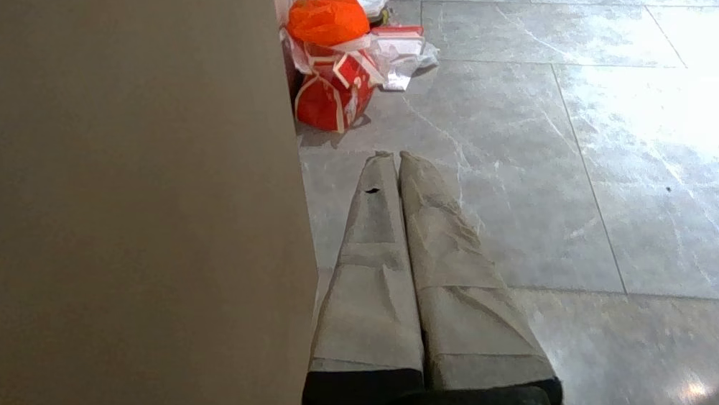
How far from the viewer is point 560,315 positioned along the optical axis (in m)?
0.890

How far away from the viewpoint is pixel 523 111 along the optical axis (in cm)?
129.5

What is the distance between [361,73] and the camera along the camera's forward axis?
3.710 ft

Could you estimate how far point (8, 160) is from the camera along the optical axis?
122 millimetres

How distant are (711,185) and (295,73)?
3.442 ft

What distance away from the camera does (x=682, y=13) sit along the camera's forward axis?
5.384 ft

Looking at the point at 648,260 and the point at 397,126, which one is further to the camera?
the point at 397,126

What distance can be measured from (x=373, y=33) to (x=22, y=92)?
4.593 feet

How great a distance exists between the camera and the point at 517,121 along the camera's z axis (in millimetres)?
1267

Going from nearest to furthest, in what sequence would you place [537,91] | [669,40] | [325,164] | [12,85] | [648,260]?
[12,85], [648,260], [325,164], [537,91], [669,40]

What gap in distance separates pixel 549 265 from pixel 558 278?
0.111 ft

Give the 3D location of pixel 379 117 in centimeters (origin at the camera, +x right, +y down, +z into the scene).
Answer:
(5.5, -23.4, 129.2)

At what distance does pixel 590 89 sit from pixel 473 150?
1.498 feet

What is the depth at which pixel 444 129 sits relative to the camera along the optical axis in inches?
49.28

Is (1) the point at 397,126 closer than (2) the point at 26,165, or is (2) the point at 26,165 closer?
(2) the point at 26,165

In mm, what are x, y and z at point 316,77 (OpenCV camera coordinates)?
(-108, -314, 1171)

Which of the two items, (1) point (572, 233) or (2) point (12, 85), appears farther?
(1) point (572, 233)

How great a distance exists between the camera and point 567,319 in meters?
0.883

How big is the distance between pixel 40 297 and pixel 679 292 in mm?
1067

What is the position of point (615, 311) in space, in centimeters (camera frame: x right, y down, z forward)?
(48.5, 20.5, 89.1)

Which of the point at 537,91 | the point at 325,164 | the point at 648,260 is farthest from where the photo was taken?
the point at 537,91

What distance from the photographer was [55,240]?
14.4 centimetres

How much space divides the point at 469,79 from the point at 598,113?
369 millimetres
